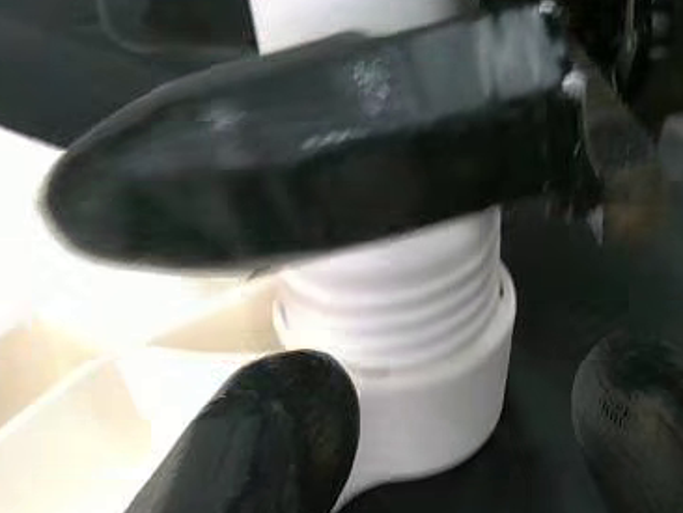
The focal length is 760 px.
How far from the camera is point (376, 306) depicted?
136 mm

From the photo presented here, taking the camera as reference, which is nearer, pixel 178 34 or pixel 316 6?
pixel 316 6

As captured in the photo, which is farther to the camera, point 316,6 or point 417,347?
point 417,347

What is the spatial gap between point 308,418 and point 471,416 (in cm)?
8.3

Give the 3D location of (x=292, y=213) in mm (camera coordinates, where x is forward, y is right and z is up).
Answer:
(86, -5, 5)

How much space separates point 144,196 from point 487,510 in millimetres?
114

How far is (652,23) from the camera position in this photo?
0.103 meters

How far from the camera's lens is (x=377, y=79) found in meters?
0.086

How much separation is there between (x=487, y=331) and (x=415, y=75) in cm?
7.8

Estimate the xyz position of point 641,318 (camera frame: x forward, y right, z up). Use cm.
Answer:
(20.5, 8.5, -1.7)

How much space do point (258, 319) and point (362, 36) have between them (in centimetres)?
7.7

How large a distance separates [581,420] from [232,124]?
0.055m

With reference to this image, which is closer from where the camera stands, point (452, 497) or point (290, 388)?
point (290, 388)

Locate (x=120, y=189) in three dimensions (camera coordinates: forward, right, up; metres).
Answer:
(0.087, -0.025, 0.007)

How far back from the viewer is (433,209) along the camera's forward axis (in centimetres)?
8.9

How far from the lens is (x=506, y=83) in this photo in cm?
8.6

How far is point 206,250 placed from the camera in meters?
0.089

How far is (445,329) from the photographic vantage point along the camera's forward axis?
142 millimetres

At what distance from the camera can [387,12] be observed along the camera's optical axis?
4.08 inches

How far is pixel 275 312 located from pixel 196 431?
7.5 cm

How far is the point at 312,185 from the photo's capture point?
3.31 inches
